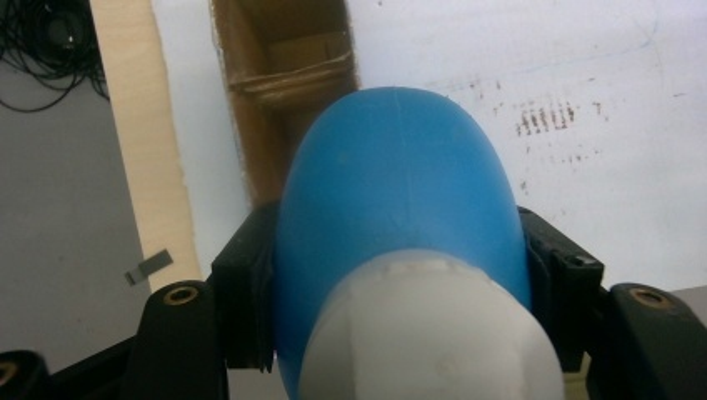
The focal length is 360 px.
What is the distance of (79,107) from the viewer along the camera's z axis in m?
1.135

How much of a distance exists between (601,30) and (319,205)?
511 millimetres

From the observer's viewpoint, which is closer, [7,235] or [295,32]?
[295,32]

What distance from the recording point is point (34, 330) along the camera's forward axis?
1187 millimetres

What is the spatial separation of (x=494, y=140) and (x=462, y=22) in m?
0.149

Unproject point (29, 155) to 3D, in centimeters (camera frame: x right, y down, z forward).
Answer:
(-104.5, -14.4, 115.4)

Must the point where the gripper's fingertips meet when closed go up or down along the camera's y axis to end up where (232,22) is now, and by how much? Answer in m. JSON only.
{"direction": "up", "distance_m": 0.164}

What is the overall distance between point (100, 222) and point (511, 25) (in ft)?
4.155

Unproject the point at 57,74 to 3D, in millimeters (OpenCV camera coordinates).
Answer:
(-927, -396, 1121)

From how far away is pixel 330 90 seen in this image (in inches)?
13.82

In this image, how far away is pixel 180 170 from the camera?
46.8 cm

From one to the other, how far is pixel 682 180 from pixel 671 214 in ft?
0.140

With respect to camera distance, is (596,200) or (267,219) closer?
(267,219)

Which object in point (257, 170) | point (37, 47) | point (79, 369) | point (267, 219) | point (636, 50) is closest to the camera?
point (79, 369)

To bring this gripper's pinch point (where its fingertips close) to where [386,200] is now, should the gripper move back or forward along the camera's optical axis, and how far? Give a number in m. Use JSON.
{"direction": "back", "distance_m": 0.037}

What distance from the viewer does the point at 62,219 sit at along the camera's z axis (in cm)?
115.9

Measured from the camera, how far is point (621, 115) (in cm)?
43.8

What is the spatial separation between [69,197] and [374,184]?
1.416 m

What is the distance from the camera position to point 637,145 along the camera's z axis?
439 millimetres

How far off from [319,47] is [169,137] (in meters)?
0.225

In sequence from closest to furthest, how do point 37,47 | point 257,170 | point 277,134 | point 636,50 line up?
point 257,170 → point 277,134 → point 636,50 → point 37,47

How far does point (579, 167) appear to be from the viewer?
442 mm

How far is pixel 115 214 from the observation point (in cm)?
115.0

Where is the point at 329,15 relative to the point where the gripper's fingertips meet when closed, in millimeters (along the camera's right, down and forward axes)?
(-37, -210, 282)

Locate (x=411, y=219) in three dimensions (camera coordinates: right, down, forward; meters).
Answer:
(0.012, 0.004, 0.074)

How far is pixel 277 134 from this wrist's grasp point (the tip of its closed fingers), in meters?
0.306

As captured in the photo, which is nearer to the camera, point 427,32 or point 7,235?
point 427,32
